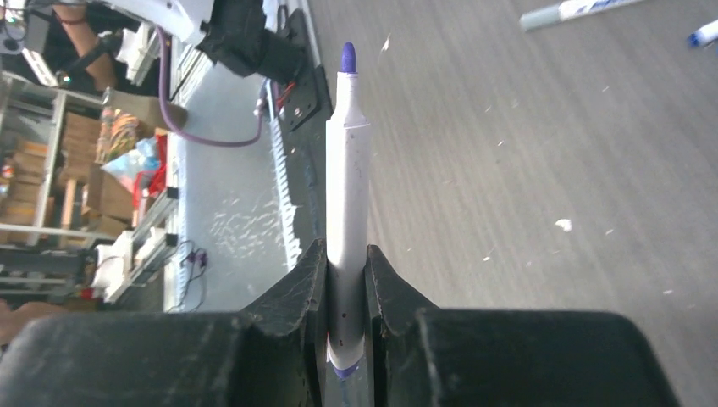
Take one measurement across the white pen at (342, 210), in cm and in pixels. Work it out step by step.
Physical span ≈ 1.2 cm
Endpoints: (326, 210), (367, 210)
Span in pixels = 367 - 326 = 41 px
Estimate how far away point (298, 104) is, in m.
0.512
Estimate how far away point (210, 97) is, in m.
0.789
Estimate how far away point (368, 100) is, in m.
0.425
